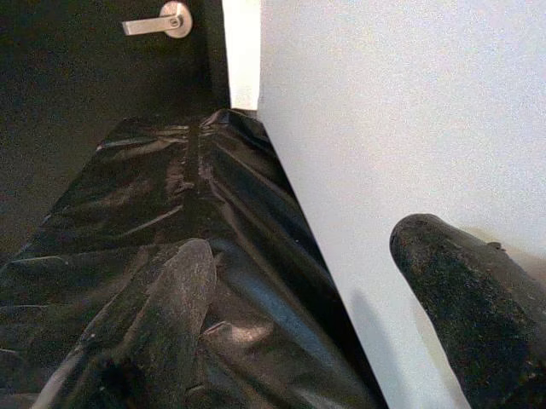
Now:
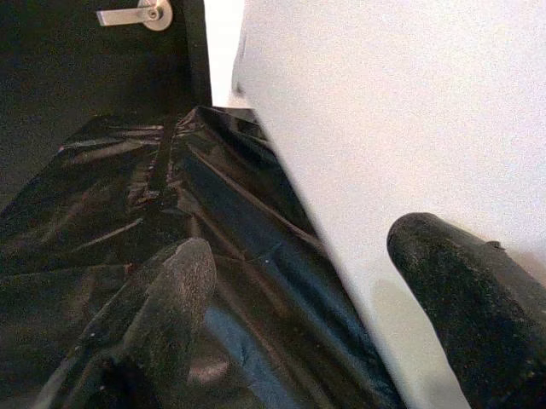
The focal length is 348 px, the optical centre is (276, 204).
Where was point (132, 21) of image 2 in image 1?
[155, 30]
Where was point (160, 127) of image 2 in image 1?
[186, 127]
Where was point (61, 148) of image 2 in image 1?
[99, 147]
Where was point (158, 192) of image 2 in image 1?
[193, 183]
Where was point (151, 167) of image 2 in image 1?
[183, 162]
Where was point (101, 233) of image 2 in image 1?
[148, 219]
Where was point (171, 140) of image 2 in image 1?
[198, 138]
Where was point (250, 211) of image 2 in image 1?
[278, 199]
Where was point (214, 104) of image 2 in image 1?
[233, 105]
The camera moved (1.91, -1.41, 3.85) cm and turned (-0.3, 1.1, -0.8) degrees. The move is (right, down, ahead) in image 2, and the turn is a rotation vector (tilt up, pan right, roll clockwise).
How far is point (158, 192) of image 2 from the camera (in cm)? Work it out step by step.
In image 1: (193, 183)
Lens distortion: small
Without the rotation = (193, 183) rotated by (0.3, -1.1, 0.8) degrees = (186, 180)
Shift in x = 186 - 158 = 28 px
Pixels from centre = 186 - 276 = -90 px
Depth = (focal length * move right - pixels from centre * move ahead) / shift = (348 * 1.91 - (-90) * 3.85) / 28 = (664.68 - (-346.5)) / 28 = 1011.18 / 28 = 36.1 cm
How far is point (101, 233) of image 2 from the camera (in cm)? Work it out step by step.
In image 1: (148, 219)
Lens distortion: small
Without the rotation = (148, 219) rotated by (0.3, -1.1, 0.8) degrees = (140, 215)
Shift in x = 140 - 101 = 39 px
Pixels from centre = 140 - 276 = -136 px
Depth = (focal length * move right - pixels from centre * move ahead) / shift = (348 * 1.91 - (-136) * 3.85) / 39 = (664.68 - (-523.6)) / 39 = 1188.28 / 39 = 30.5 cm
